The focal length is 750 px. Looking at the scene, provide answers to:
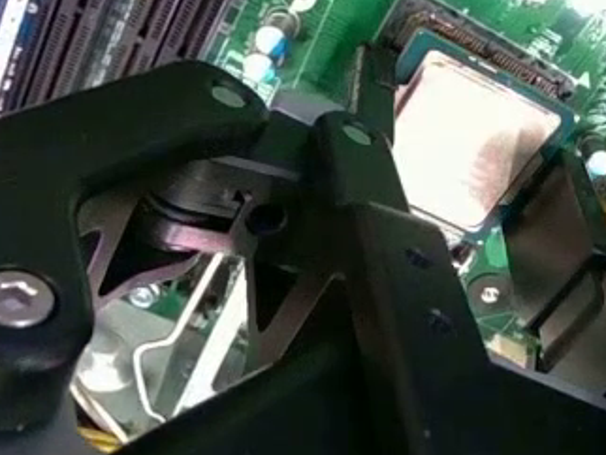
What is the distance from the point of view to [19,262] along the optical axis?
0.073m

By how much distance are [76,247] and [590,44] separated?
0.114 meters

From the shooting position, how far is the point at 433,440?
67 mm

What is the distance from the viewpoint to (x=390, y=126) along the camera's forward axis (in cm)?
12.9

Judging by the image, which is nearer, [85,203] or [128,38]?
[85,203]

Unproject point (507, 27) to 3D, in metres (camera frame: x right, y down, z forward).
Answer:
(0.042, -0.041, 0.147)

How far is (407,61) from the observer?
5.67 inches

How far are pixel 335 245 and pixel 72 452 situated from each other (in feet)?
0.128

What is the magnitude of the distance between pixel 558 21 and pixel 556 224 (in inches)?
1.65

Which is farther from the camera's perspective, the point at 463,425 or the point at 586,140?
the point at 586,140

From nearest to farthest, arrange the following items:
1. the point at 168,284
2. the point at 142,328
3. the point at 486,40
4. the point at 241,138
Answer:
1. the point at 241,138
2. the point at 486,40
3. the point at 168,284
4. the point at 142,328

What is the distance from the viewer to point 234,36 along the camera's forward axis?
15.5 centimetres

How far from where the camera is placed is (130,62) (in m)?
0.157

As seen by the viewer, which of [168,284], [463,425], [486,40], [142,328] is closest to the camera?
[463,425]

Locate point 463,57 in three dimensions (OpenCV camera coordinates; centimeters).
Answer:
(3.2, -3.3, 14.2)

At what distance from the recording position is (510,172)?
151 millimetres

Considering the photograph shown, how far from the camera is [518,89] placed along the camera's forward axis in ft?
0.470

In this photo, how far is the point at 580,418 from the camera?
8.7 centimetres

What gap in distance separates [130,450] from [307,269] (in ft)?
0.133

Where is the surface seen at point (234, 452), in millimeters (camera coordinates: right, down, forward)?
(-6, 19, 67)

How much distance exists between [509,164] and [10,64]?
100 mm

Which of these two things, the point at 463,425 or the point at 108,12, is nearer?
the point at 463,425
